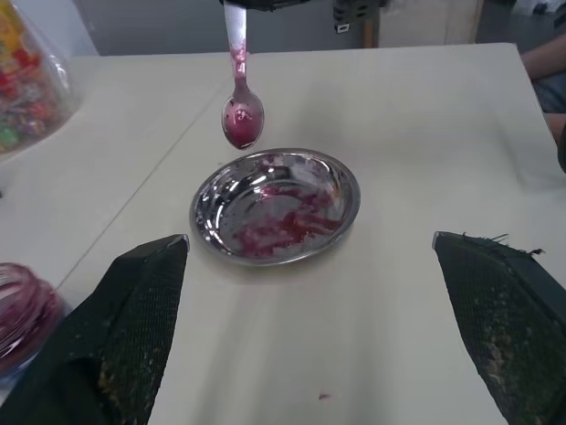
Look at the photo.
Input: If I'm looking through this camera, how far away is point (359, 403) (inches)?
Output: 7.8 in.
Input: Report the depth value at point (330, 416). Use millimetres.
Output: 196 mm.
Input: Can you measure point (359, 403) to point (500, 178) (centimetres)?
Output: 22.9 cm.
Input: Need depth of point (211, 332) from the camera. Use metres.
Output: 0.242 m.
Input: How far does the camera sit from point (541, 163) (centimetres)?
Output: 31.8 cm.
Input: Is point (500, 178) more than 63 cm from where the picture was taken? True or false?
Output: False.
